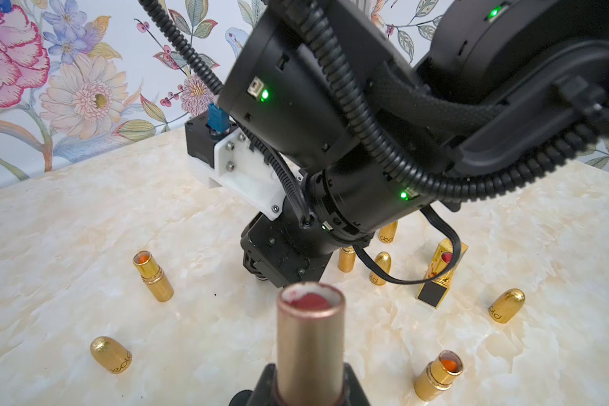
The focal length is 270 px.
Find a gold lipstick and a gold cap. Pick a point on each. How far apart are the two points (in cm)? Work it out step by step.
Gold lipstick: pixel (152, 273), depth ≈ 25.9 cm
Gold cap: pixel (510, 302), depth ≈ 25.9 cm
Offset in the image plane ≈ 34.2 cm
Depth offset = 25.9 - 25.9 = 0.0 cm
Straight-line distance = √(offset in the image plane² + depth offset²) = √(34.2² + 0.0²) = 34.2 cm
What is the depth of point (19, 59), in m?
0.383
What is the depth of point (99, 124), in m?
0.484
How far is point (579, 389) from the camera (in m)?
0.237
